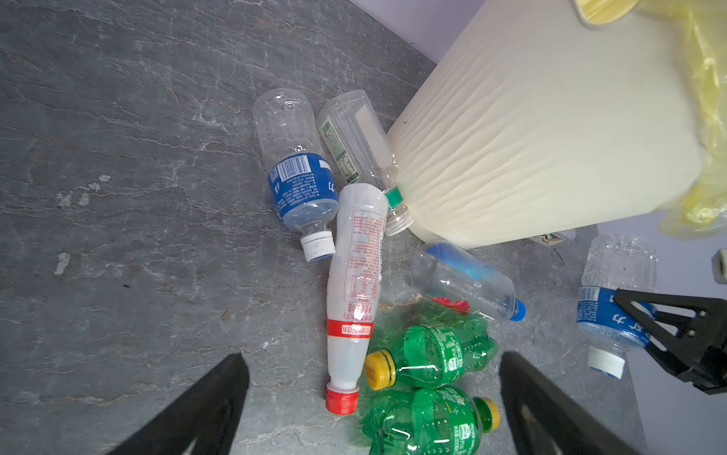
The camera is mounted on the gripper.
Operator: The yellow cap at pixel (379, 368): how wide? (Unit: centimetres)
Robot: 3.0
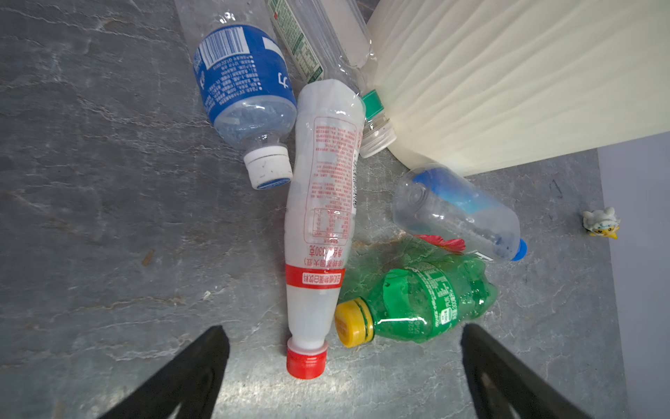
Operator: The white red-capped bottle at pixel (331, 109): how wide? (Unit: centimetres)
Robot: 5.1
